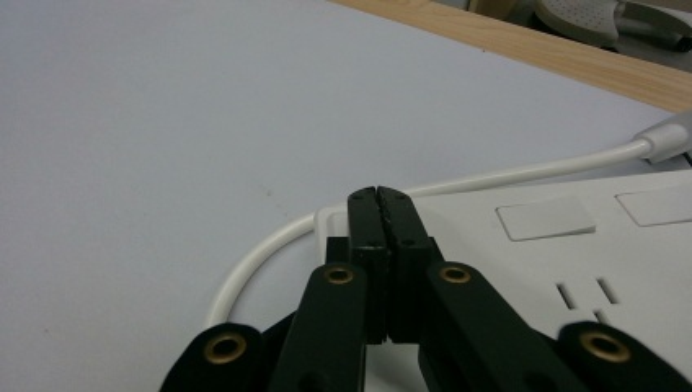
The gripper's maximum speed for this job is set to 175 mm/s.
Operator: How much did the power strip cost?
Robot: Can't tell from the photo.
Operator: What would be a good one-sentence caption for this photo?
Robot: A robot gripper reaches over a power strip on a pale work surface.
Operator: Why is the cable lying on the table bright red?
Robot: The cable isn't red; it is white.
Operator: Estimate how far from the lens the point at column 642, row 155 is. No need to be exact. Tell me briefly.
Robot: 146 mm or so.
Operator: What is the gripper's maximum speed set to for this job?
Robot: The gripper's maximum speed is set to 175 mm/s.
